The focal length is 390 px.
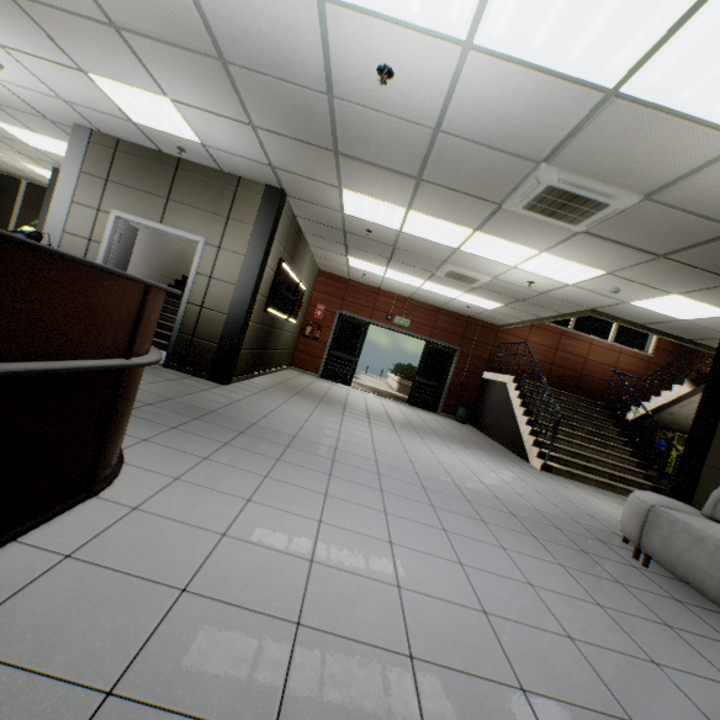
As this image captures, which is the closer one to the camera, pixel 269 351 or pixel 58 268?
pixel 58 268

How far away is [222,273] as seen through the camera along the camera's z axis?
6.39 metres

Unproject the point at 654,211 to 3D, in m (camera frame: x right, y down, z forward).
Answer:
(2.82, -1.42, 3.78)

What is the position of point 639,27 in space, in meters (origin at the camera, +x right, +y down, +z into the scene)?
(1.51, -1.79, 2.14)

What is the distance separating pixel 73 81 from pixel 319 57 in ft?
12.4

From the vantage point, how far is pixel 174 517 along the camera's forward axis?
2.17m

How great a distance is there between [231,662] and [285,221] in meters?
6.77

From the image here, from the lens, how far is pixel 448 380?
12.7 m

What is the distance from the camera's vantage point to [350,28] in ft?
9.04

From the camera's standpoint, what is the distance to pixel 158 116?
510 cm

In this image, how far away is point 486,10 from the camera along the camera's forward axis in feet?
7.60

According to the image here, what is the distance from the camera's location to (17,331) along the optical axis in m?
1.37

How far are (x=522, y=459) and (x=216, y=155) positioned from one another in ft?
26.3

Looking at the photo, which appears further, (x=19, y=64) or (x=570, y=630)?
(x=19, y=64)

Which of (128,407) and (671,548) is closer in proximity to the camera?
(128,407)

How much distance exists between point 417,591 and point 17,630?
1735 millimetres

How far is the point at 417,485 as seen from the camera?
4180 millimetres

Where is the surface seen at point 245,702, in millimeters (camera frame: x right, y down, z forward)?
(-362, 1091, 1247)

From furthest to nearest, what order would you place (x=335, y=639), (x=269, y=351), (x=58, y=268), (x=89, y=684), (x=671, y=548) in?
1. (x=269, y=351)
2. (x=671, y=548)
3. (x=335, y=639)
4. (x=58, y=268)
5. (x=89, y=684)

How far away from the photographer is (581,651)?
2.08 metres

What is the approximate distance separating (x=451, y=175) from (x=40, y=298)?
4.00 m

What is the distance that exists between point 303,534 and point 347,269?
373 inches

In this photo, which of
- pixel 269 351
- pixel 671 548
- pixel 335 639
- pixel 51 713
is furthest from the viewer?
pixel 269 351
